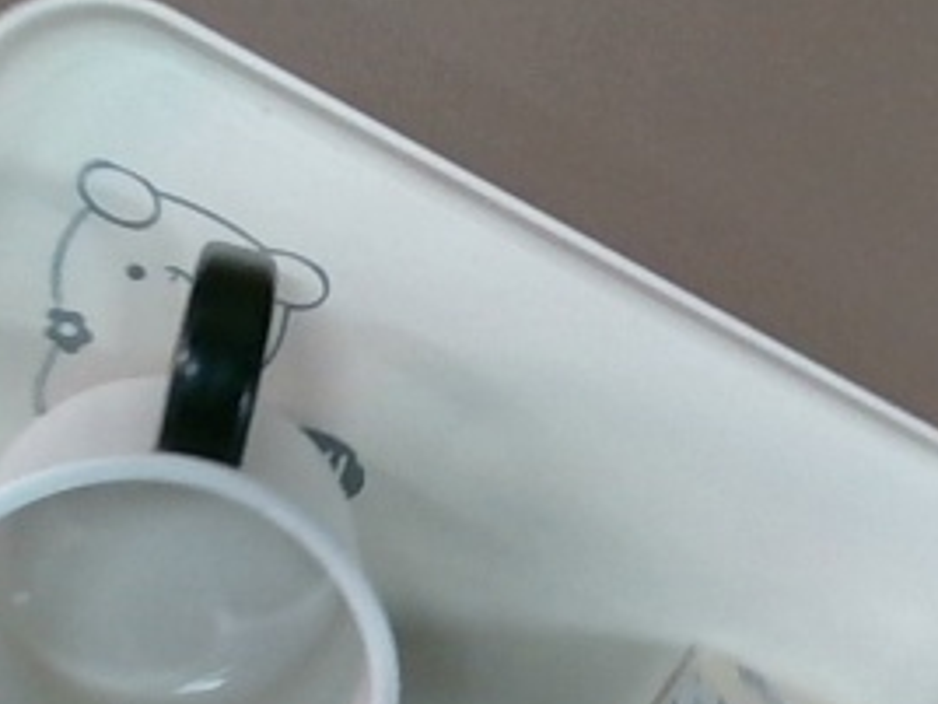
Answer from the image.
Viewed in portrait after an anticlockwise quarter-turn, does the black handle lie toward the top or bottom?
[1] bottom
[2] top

[1]

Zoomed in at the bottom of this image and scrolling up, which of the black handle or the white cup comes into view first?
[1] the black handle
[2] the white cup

[2]

